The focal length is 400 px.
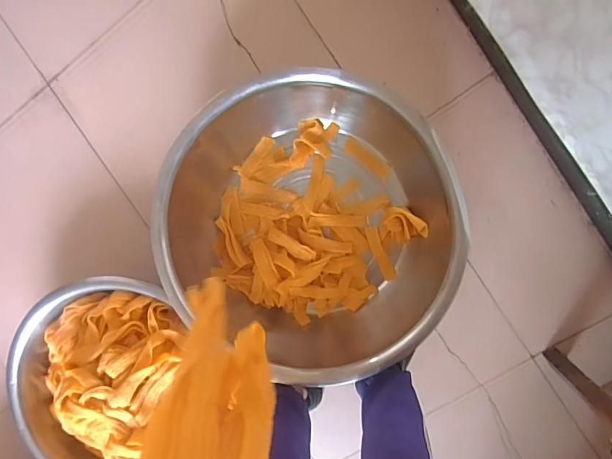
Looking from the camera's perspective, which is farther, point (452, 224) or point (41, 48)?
point (41, 48)

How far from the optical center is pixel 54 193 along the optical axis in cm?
106.6

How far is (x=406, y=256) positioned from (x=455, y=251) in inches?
6.82

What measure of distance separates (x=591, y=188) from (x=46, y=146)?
1269mm

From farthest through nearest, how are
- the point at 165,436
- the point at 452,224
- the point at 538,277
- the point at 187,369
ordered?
1. the point at 538,277
2. the point at 452,224
3. the point at 187,369
4. the point at 165,436

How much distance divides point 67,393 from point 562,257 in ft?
3.747

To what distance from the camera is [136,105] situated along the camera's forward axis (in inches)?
39.52

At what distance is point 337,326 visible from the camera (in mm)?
1039

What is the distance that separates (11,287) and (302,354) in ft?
2.781

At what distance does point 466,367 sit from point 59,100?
3.926 feet

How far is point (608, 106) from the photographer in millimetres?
642

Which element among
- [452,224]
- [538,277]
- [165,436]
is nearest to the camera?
[165,436]

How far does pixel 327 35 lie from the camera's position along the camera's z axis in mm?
1118

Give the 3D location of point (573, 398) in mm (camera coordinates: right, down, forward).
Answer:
(615, 388, 930)

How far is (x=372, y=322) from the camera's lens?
39.44 inches

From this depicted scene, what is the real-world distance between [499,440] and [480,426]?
5.4 centimetres

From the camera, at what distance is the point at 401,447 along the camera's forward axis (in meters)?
0.671

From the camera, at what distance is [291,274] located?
0.932 metres

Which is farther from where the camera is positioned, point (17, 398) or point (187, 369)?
point (17, 398)

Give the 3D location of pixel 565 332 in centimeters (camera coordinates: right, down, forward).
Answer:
(61.3, 24.3, 95.8)

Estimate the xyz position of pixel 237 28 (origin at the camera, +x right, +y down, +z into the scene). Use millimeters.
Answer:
(-158, -467, 942)

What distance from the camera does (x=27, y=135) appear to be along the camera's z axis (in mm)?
1034
